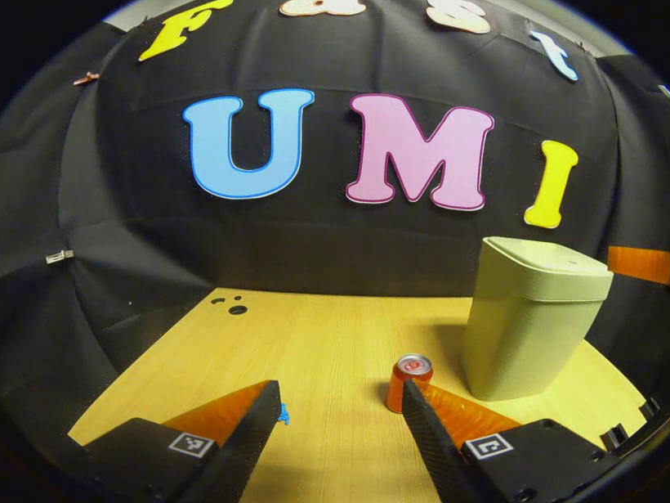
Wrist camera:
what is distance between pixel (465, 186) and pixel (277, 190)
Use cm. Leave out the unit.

47.4

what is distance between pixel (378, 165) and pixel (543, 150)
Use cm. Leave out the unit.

50.0

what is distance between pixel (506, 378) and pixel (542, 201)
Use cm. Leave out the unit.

57.9

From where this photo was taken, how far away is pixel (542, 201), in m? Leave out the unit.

0.571

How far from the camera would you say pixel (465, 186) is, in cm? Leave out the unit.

58.7

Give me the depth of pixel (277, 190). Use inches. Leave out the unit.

24.9

